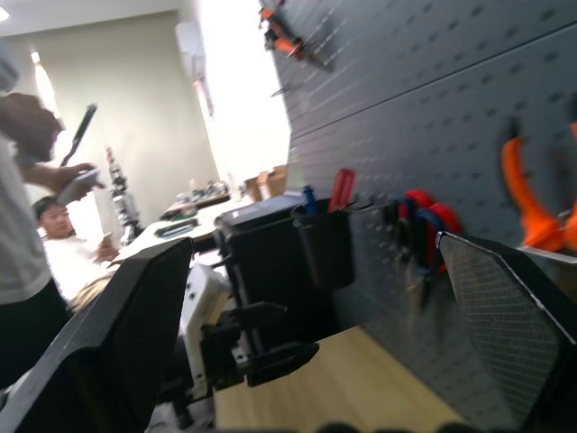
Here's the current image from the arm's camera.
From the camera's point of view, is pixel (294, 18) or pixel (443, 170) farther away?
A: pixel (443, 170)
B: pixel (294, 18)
B

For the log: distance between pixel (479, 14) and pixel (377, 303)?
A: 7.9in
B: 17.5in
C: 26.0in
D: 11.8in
B

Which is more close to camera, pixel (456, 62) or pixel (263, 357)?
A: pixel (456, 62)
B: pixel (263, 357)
A

